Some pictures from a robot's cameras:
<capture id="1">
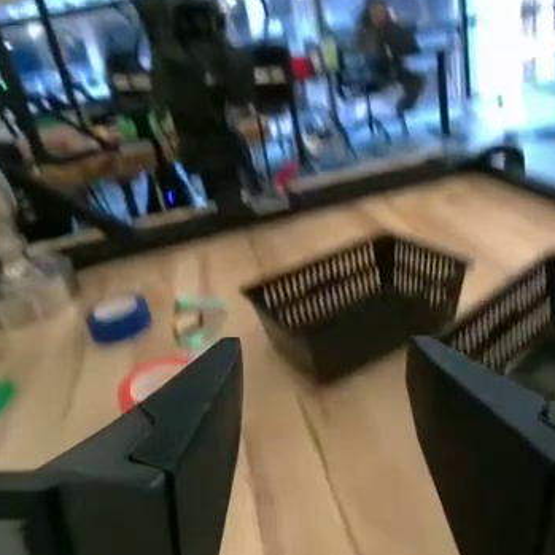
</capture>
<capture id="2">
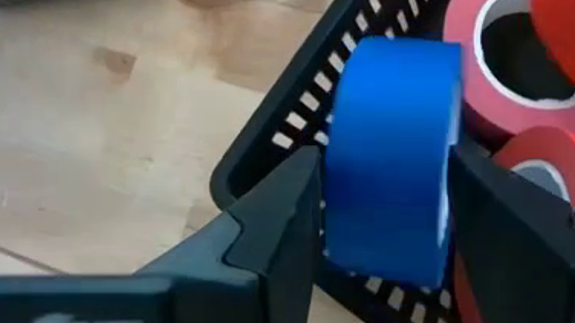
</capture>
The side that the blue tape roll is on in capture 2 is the right.
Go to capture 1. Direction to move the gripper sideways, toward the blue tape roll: left.
